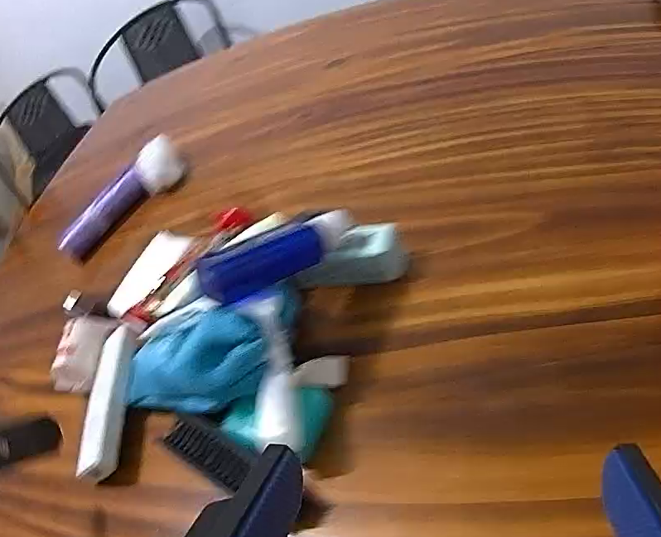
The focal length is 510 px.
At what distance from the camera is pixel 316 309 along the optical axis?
30.2 cm

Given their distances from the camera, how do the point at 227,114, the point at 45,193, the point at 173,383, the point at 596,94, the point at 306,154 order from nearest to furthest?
the point at 173,383 < the point at 596,94 < the point at 306,154 < the point at 227,114 < the point at 45,193

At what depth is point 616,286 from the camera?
23.1 cm

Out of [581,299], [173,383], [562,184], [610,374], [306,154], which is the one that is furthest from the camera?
[306,154]

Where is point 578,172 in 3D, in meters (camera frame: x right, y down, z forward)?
(0.156, -0.065, 0.296)

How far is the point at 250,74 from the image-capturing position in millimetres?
630

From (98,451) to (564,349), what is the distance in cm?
26.8

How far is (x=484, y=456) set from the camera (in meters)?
0.20

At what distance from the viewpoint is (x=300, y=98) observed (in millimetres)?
518

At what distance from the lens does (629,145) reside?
0.971ft

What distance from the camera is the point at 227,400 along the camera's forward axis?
25.2cm

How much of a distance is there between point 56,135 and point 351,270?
95.41 inches

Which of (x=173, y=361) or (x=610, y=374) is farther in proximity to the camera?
(x=173, y=361)

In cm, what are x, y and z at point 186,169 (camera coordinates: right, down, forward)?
(-15.2, -10.3, 51.0)

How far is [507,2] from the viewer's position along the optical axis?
52.9cm

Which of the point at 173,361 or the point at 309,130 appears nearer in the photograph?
the point at 173,361

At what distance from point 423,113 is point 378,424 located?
27.1 centimetres

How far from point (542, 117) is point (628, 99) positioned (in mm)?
72

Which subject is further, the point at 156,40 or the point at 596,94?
the point at 156,40

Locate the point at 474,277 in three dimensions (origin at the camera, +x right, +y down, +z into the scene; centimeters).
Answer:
(7.9, 0.5, 27.2)

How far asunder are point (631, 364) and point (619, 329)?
0.067 ft

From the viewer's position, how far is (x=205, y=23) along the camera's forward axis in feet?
6.25

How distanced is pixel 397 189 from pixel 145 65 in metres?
1.90
